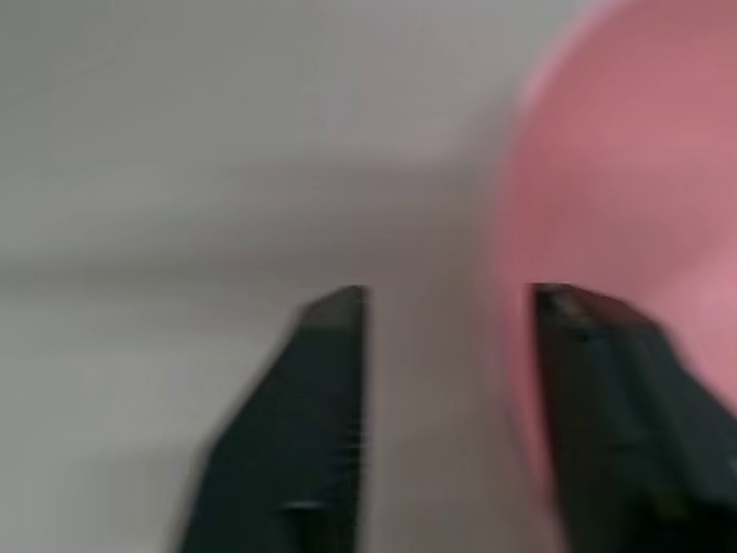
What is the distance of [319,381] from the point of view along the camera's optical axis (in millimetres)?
72

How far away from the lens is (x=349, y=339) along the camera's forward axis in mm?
78

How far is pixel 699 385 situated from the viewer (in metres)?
0.068

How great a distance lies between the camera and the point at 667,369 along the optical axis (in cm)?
6.9

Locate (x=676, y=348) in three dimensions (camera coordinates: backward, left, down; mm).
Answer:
(-75, -36, 8)

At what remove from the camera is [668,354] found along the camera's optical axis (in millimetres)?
72

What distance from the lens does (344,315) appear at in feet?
0.270

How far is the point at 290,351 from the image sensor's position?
3.06 inches

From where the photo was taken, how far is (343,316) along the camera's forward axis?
0.268 ft

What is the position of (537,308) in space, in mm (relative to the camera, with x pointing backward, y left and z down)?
(-90, -23, 4)

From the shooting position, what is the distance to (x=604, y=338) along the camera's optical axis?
0.074 meters
